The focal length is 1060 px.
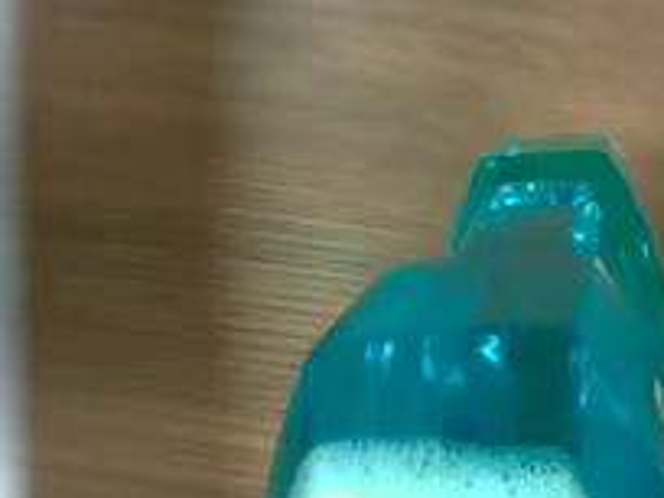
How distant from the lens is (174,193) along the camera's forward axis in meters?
0.24

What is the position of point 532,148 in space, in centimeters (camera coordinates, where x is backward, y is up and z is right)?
(-22.5, 2.2, 4.4)

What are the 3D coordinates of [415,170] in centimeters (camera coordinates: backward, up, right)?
(-23.2, 1.7, 1.9)

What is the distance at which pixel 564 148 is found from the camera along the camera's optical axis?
8.74 inches

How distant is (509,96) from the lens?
0.738ft

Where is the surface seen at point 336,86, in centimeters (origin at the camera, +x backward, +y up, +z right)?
(-23.3, 3.5, 0.2)

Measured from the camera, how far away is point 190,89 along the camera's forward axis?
0.790 ft

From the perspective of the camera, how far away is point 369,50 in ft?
0.76

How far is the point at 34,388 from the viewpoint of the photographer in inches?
10.23

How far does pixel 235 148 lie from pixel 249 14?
0.095ft

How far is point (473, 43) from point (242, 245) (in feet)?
0.22

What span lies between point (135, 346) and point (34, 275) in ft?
0.09

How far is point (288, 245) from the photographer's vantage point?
0.24 metres

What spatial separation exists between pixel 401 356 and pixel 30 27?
0.613ft

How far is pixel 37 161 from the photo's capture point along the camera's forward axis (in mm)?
251

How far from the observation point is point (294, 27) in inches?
9.18

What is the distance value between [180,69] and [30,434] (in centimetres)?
9.3
